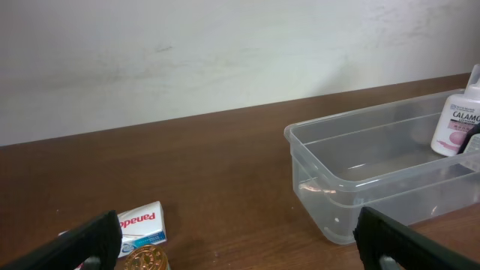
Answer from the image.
- By how much should the gripper move forward to bring its tips level with the white bottle? Give it in inches. Number only.
= 10.2
- How far across, left or right, is the white bottle from the jaws? Give it in inches. Number only. Positive means left.
= -12.6
